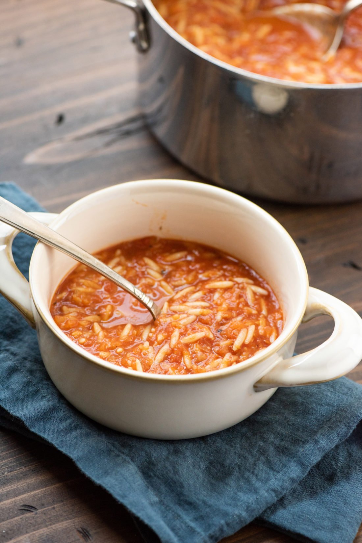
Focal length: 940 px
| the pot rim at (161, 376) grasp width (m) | 0.118 |
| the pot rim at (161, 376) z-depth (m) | 0.390 |
